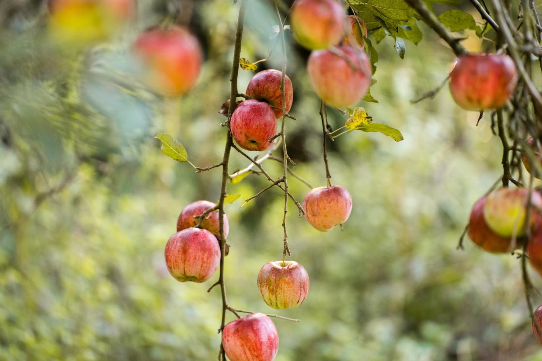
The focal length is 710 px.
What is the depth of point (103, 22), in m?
0.62
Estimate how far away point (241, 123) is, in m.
0.97
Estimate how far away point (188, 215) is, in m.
1.12
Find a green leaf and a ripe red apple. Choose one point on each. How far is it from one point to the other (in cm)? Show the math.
Green leaf: at (381, 130), depth ≈ 100.7 cm
Ripe red apple: at (483, 81), depth ≈ 72.2 cm
Difference in the image plane ≈ 6.5 cm
Depth difference = 100.7 - 72.2 = 28.5 cm
Distance = √(difference in the image plane² + depth difference²) = √(6.5² + 28.5²) = 29.2 cm
